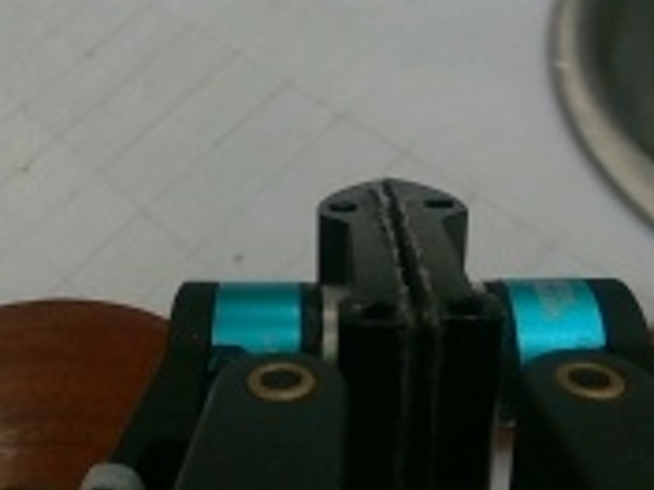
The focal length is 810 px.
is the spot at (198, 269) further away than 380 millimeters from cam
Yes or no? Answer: no
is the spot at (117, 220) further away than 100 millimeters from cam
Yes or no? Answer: yes
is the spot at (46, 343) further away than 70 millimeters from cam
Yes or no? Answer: yes
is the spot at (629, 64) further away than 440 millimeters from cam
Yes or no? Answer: no
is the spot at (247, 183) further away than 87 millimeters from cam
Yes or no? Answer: yes
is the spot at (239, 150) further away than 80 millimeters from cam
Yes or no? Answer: yes
